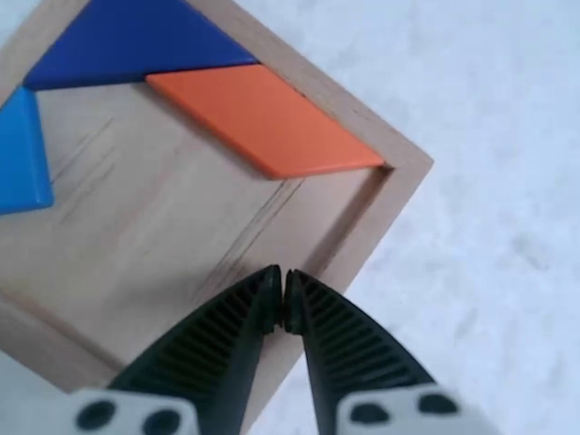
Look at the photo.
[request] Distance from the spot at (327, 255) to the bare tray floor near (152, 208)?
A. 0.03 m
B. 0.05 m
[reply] B. 0.05 m
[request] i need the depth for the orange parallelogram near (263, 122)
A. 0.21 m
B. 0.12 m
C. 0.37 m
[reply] B. 0.12 m
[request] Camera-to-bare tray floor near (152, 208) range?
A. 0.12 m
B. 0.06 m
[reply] A. 0.12 m
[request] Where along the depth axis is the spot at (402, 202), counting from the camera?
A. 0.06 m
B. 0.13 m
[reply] B. 0.13 m
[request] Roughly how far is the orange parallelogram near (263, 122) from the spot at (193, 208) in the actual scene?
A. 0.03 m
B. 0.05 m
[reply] A. 0.03 m
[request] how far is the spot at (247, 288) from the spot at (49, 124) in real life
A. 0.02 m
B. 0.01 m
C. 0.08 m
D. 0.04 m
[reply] C. 0.08 m
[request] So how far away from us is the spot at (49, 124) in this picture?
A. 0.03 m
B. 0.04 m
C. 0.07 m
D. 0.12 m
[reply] D. 0.12 m
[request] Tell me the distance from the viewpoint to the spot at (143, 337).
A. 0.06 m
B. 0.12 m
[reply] B. 0.12 m
